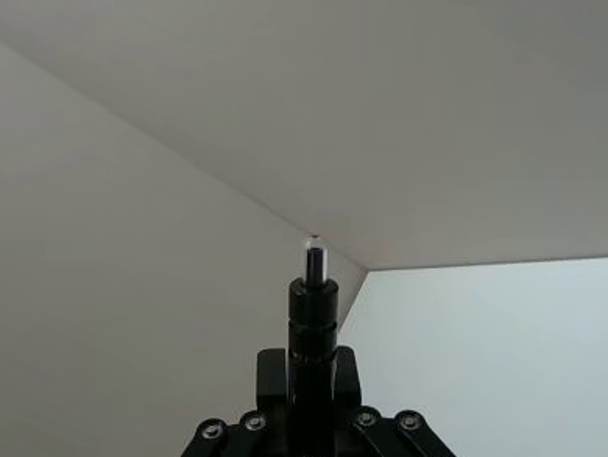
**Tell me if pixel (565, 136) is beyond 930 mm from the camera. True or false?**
False.

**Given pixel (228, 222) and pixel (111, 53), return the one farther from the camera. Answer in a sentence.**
Pixel (228, 222), it's more distant.

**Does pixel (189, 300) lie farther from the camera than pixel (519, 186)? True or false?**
True.

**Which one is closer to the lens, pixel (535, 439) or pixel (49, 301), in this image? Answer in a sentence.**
Pixel (535, 439) is nearer the lens.

